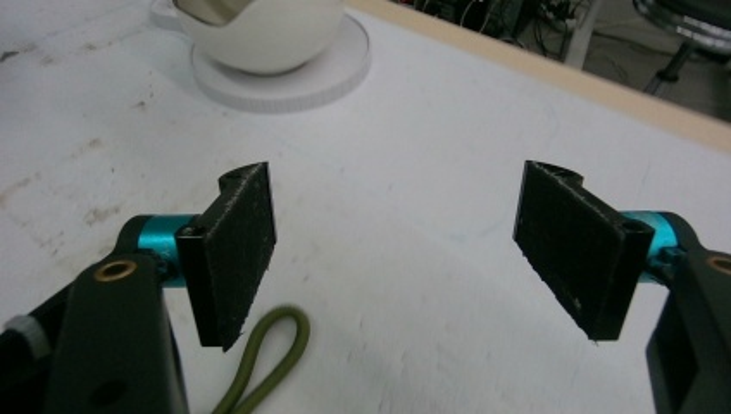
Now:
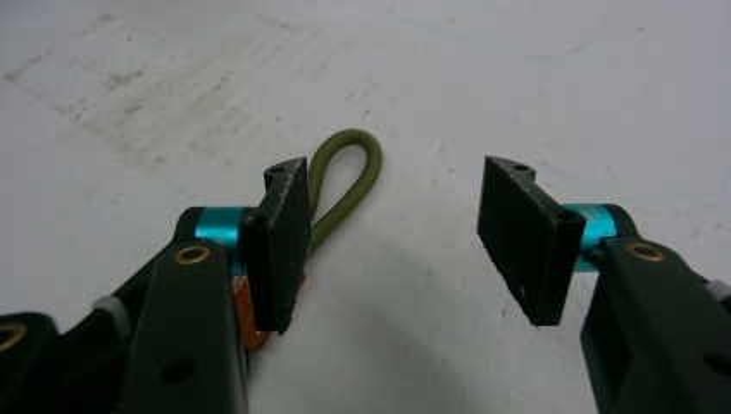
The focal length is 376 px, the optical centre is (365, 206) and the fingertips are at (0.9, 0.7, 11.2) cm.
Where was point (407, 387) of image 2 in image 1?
out of view
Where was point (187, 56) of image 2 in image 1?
[161, 196]
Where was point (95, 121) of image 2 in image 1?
[71, 258]
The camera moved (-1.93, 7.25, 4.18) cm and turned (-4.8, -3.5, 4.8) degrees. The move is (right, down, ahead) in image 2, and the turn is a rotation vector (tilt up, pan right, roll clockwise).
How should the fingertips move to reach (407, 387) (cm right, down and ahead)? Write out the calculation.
Same point in image 1: out of view, so can't triangulate
Estimated depth ~ 12.0 cm
Right of the camera = (x - centre x) * depth / focal length = (407 - 365) * 12.0 / 376 = 1.3 cm
Down from the camera = (y - centre y) * depth / focal length = (387 - 206) * 12.0 / 376 = 5.8 cm
Offset = (right, down, depth) - fingertips = (1.3, 5.8, 12.0) - (0.9, 0.7, 11.2) = (0.4, 5.1, 0.8) cm
Between the fingers? no
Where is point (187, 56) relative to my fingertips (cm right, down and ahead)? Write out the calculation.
Same point in image 1: (161, 196)
Lens distortion: small
With the camera's turn undone = (161, 196) rotated by (4.8, 3.5, -4.8) degrees = (188, 181)
Shift in y = 181 - 56 = 125 px
Pixels from centre = 181 - 206 = -25 px
Depth = (focal length * move down - pixels from centre * move ahead) / shift = (376 * 7.25 - (-25) * 4.18) / 125 = (2726 - (-104.5)) / 125 = 2830.5 / 125 = 22.6 cm
Right of the camera = (x - centre x) * depth / focal length = (187 - 365) * 22.6 / 376 = -10.7 cm
Down from the camera = (y - centre y) * depth / focal length = (56 - 206) * 22.6 / 376 = -9.0 cm
Offset = (right, down, depth) - fingertips = (-10.7, -9.0, 22.6) - (0.9, 0.7, 11.2) = (-11.6, -9.7, 11.4) cm
Between the fingers? no
